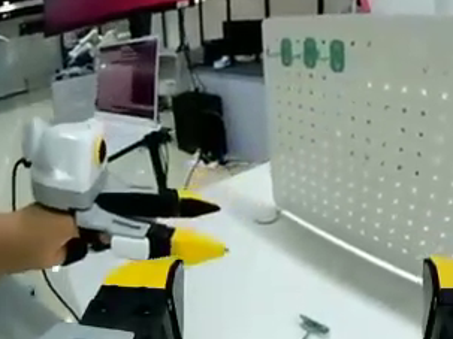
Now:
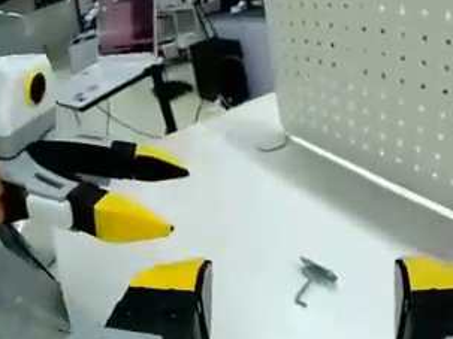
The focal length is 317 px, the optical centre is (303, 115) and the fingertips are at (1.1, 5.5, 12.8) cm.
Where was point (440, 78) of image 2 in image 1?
[414, 163]
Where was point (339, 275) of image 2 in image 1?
[331, 328]
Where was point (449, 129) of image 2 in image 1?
[419, 201]
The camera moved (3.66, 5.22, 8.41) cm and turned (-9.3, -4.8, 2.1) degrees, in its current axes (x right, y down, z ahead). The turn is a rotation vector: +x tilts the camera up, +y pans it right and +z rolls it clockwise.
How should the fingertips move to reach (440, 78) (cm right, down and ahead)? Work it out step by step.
Match in image 1: (414, 163)
Lens distortion: too large to triangulate
Estimated depth ≈ 29.1 cm
Right of the camera ≈ 13.6 cm
Down from the camera ≈ -3.7 cm
Offset = (right, down, depth) - fingertips = (13.6, -3.7, 29.1) - (1.1, 5.5, 12.8) = (12.5, -9.2, 16.3) cm
Between the fingers? no
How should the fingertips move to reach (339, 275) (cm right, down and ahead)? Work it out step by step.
Match in image 1: (331, 328)
Lens distortion: too large to triangulate
Estimated depth ≈ 28.4 cm
Right of the camera ≈ 3.6 cm
Down from the camera ≈ 15.9 cm
Offset = (right, down, depth) - fingertips = (3.6, 15.9, 28.4) - (1.1, 5.5, 12.8) = (2.5, 10.4, 15.6) cm
Between the fingers? no
